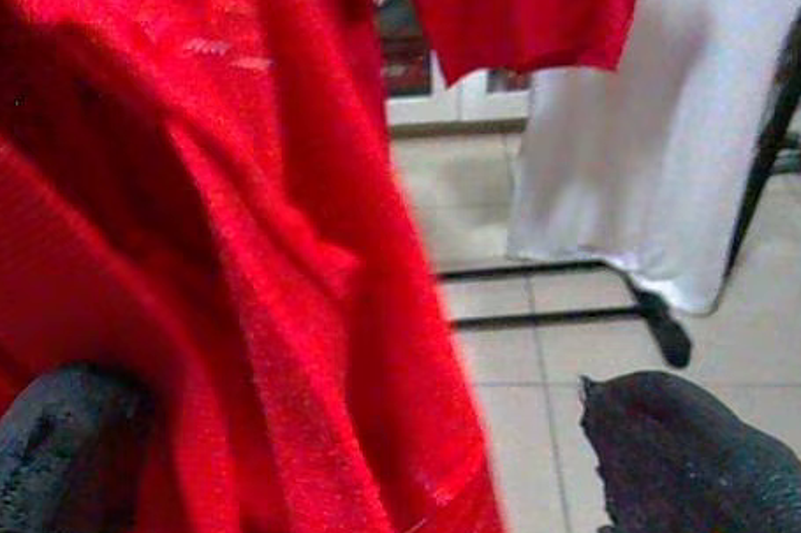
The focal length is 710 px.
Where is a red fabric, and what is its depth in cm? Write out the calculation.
Position in the image: (544, 2)
Opposite edges: (418, 10), (631, 10)
Size in pixels = 631 - 418 = 213 px
Physical size ≈ 25.6 cm
Distance = focal length * physical size / size in pixels = 710 * 25.6 / 213 = 85.3 cm
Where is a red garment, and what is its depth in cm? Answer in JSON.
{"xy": [16, 81], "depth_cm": 7.8}
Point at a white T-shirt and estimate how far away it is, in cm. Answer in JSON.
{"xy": [634, 157], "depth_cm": 95.4}
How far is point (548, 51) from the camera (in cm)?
84.5
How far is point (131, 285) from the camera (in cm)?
9.0
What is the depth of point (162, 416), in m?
0.094
